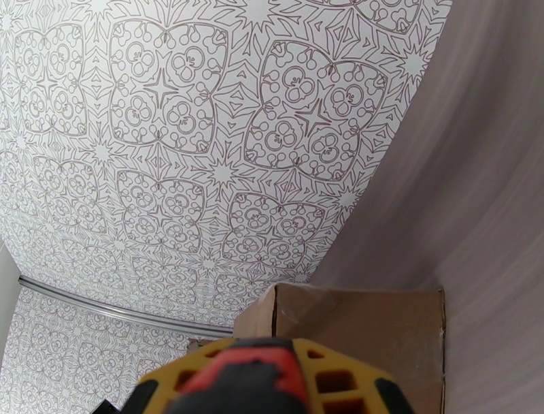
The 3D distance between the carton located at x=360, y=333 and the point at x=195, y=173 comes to 33.7 cm.
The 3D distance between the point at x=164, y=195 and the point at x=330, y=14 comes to 37.9 cm.
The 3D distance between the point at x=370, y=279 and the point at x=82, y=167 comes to 50.0 cm.
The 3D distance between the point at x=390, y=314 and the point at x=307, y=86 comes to 27.6 cm.
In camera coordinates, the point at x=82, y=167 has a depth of 42.0 cm.
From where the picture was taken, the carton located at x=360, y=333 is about 19.3 cm away.
